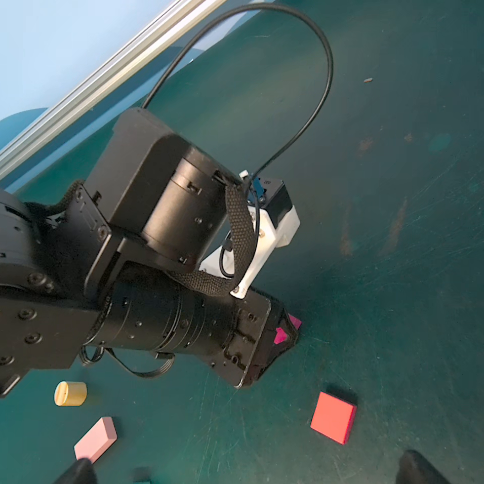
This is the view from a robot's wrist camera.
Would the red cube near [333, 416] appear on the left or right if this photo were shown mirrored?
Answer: left
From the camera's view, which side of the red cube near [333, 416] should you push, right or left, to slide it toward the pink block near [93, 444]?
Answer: right
